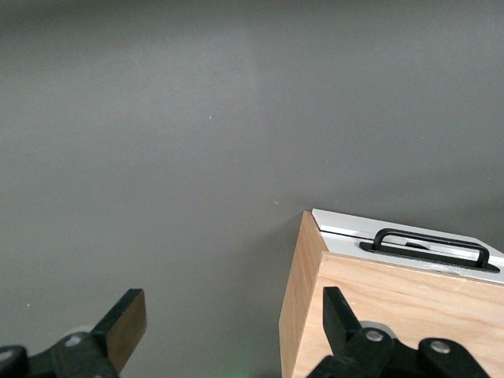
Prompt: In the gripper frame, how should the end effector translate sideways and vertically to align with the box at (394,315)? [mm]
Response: Move the gripper 199 mm right and 125 mm down.

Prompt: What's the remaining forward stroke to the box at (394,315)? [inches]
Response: Around 9.3 in forward.

